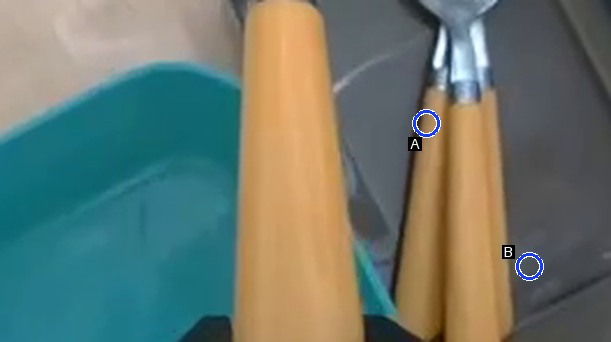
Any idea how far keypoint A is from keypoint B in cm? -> 7.0
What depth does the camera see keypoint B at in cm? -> 30.6
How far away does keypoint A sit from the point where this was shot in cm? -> 29.7
